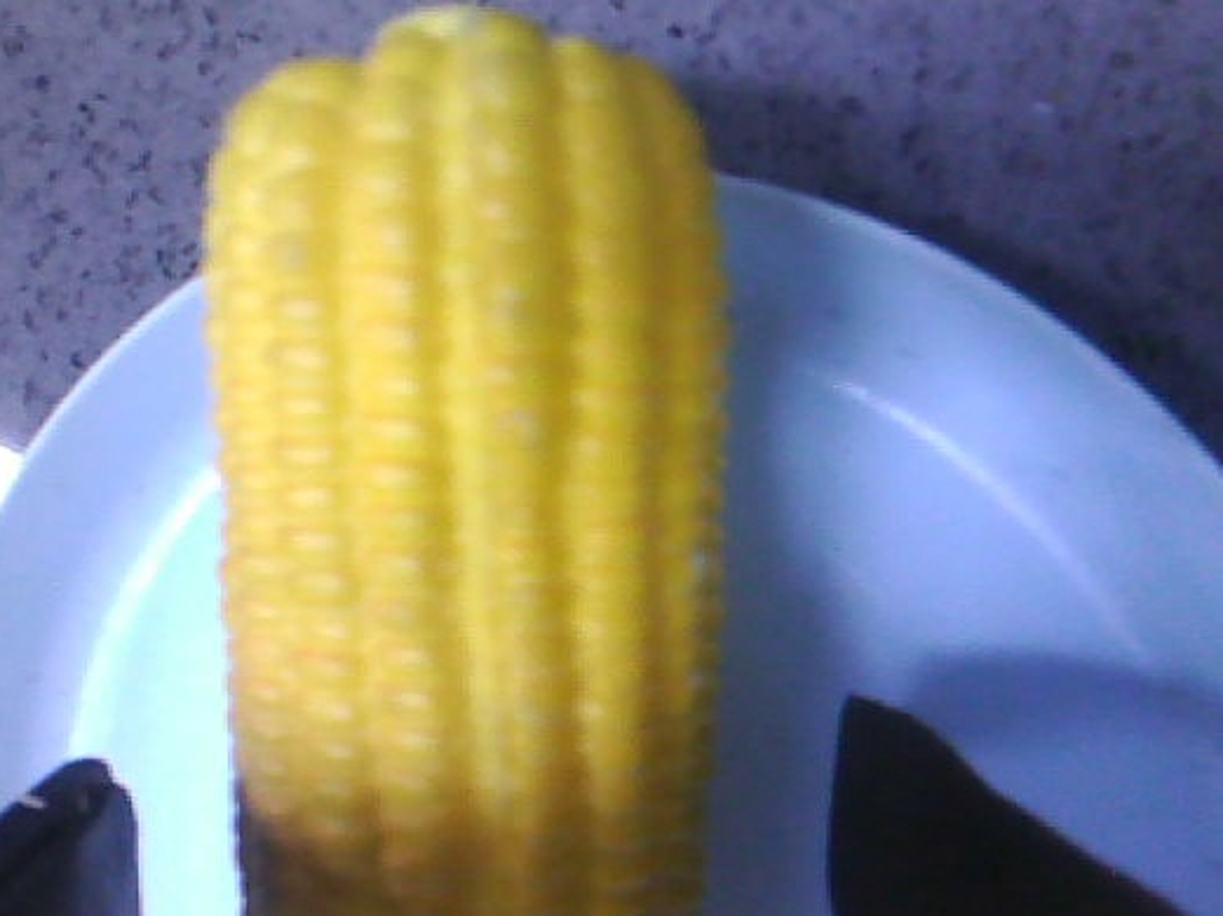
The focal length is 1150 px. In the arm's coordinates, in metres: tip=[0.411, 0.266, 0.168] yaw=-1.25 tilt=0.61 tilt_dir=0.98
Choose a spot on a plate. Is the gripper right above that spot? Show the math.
Plate: pixel (900, 499)
Where the gripper would land: (498, 835)
Error right in the picture ≈ 0.037 m
Error up in the picture ≈ 0.035 m
Picture right, in the arm's axes = (cos(yaw), sin(yaw)) = (cos(-1.25), sin(-1.25)) = (0.315, -0.949)
Picture up, in the arm's axes = (-sin(yaw), cos(yaw)) = (0.949, 0.315)
Move = error right · picture right + error up · picture up = 0.037 · (0.315, -0.949) + 0.035 · (0.949, 0.315) = (0.045, -0.024) m
Goal = tip + move = (0.411, 0.266) + (0.045, -0.024) = (0.456, 0.242) m
Distance to move = √(0.045² + (-0.024)²) = 0.051 m
Lined up (within 0.02 m)? 0.051 ≥ 0.02, so no
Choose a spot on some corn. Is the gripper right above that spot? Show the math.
Corn: pixel (465, 405)
Where the gripper would land: (498, 835)
Error right in the picture ≈ 0.007 m, ignoring height (the point only appears left of the landing spot because of the viewpoint)
Error up in the picture ≈ 0.039 m
Picture right, in the arm's axes = (cos(yaw), sin(yaw)) = (cos(-1.25), sin(-1.25)) = (0.315, -0.949)
Picture up, in the arm's axes = (-sin(yaw), cos(yaw)) = (0.949, 0.315)
Move = error right · picture right + error up · picture up = 0.007 · (0.315, -0.949) + 0.039 · (0.949, 0.315) = (0.039, 0.006) m
Goal = tip + move = (0.411, 0.266) + (0.039, 0.006) = (0.450, 0.272) m
Distance to move = √(0.039² + 0.006²) = 0.039 m
Lined up (within 0.02 m)? 0.039 ≥ 0.02, so no
